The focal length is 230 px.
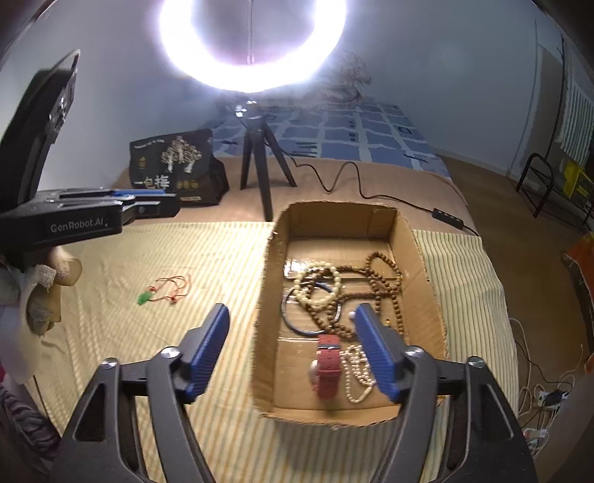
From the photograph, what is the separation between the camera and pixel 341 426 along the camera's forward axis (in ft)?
0.43

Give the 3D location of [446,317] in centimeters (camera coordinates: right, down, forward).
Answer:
(20.5, 9.2, 24.2)

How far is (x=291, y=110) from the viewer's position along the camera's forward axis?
3.165 ft

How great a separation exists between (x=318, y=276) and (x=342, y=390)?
0.15 meters

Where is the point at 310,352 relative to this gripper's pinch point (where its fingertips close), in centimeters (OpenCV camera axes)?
(1.9, 7.9, 10.3)

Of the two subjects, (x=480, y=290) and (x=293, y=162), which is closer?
(x=480, y=290)

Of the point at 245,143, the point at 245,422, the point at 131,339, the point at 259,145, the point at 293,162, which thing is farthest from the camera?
the point at 293,162

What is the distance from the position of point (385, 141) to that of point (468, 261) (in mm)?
543

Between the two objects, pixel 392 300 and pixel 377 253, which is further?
pixel 377 253

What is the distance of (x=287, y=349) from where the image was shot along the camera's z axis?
0.24 metres

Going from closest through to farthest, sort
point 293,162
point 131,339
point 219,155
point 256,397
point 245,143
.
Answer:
point 256,397
point 131,339
point 245,143
point 293,162
point 219,155

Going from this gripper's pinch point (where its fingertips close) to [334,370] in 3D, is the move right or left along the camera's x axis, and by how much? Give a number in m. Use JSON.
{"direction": "right", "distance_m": 0.034}

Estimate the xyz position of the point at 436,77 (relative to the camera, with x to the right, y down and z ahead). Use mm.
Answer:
(967, -1130, 977)

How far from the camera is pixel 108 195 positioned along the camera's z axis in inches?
5.83

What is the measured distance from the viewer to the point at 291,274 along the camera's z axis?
0.993 ft

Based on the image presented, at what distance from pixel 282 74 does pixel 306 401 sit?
1.352 feet

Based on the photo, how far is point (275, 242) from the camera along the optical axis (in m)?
0.28

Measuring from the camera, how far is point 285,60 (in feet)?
0.80

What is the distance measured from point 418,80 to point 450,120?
0.37 m

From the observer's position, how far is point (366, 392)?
191 millimetres

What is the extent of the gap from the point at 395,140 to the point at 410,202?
425 millimetres

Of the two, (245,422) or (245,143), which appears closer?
(245,422)

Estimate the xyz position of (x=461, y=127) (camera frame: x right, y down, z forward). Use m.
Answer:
(1.241, -0.879, 1.161)

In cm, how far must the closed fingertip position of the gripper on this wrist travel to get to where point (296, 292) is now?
14.9

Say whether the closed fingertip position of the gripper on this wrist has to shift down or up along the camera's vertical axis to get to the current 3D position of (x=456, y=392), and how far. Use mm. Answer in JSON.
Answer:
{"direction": "down", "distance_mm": 19}

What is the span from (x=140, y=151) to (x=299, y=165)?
1.258 feet

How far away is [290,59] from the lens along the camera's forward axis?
0.24m
